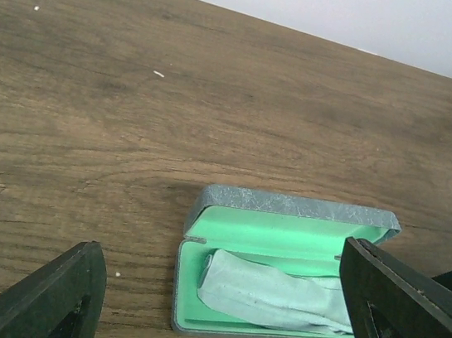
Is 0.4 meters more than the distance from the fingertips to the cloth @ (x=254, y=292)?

yes

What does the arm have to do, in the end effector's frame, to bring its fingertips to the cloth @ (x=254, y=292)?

25 millimeters right; 142 millimeters down; 108 millimeters forward

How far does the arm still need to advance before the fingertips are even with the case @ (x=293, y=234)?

150 millimeters

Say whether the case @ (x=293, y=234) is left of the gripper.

no

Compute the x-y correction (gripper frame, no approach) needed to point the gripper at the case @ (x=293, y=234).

62 millimeters right; 120 millimeters down

